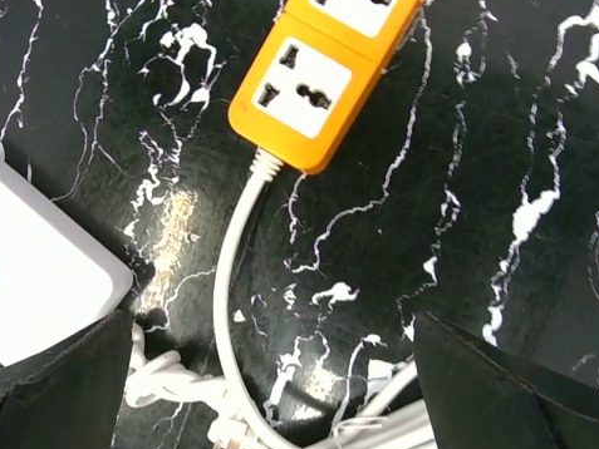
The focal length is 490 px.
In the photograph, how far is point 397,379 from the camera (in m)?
0.248

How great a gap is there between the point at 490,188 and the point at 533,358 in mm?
87

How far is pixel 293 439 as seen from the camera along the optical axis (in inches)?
10.27

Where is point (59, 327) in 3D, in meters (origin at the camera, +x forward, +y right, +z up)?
(0.242, -0.123, -0.053)

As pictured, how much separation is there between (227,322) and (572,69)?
20.2cm

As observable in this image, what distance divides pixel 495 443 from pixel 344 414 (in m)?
0.176

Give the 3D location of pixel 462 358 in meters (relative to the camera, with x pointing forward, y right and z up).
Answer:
(0.109, 0.036, -0.030)

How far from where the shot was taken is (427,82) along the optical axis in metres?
0.246

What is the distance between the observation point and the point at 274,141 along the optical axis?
22.3 cm

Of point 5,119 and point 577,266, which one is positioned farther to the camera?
point 5,119

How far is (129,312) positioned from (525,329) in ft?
0.683

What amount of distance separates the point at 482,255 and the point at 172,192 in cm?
16.2

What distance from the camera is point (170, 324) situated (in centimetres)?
26.6

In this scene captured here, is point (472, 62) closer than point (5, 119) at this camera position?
Yes

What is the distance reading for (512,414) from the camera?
8.6 cm

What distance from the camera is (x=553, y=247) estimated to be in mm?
243

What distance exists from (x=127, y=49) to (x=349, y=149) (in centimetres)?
12.9

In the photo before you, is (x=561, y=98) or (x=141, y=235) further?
(x=141, y=235)

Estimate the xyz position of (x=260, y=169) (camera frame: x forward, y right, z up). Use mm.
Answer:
(243, -19, 26)

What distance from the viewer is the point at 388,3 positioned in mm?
220

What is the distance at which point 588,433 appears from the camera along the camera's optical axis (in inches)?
2.58
